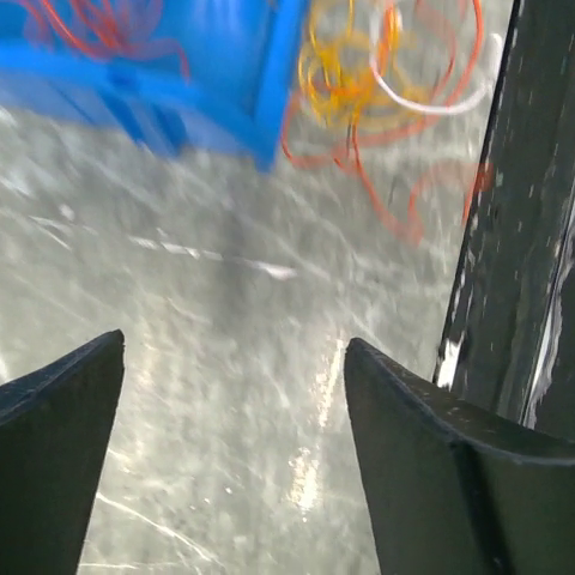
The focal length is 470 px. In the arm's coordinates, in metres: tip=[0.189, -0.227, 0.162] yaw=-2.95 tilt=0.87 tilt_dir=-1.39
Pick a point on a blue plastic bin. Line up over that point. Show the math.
Blue plastic bin: at (238, 44)
Going straight down, the gripper lands at: (241, 315)
Offset right in the picture ~ -0.004 m
Offset up in the picture ~ 0.172 m
Picture right, in the arm's axes = (cos(yaw), sin(yaw)) = (cos(-2.95), sin(-2.95)) = (-0.982, -0.190)
Picture up, in the arm's axes = (-sin(yaw), cos(yaw)) = (0.190, -0.982)
Move = offset right * picture right + offset up * picture up = -0.004 * (-0.982, -0.190) + 0.172 * (0.190, -0.982) = (0.037, -0.168) m
Goal = tip + move = (0.189, -0.227) + (0.037, -0.168) = (0.226, -0.395) m
Distance to move = sqrt(0.037**2 + (-0.168)**2) = 0.172 m
Lined up to begin with (within 0.02 m)? 0.172 >= 0.02, so no
